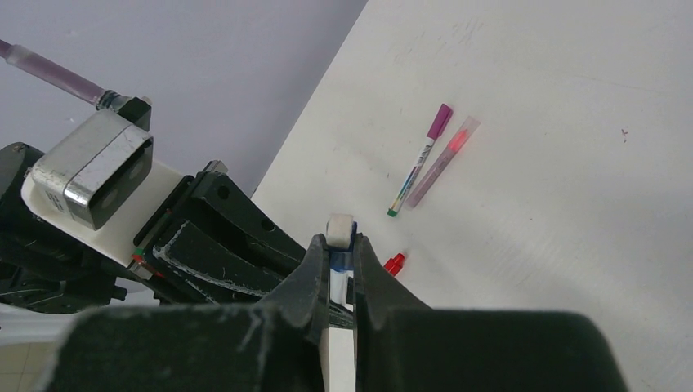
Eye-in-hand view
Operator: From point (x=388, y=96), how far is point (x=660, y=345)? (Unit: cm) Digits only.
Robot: 38.0
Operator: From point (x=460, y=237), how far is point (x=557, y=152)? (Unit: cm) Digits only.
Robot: 11.2
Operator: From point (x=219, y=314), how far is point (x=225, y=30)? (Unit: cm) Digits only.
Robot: 68.9
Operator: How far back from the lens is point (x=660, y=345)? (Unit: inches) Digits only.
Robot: 8.6
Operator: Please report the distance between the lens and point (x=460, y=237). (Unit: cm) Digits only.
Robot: 34.1
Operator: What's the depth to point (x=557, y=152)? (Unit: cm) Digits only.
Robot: 29.9
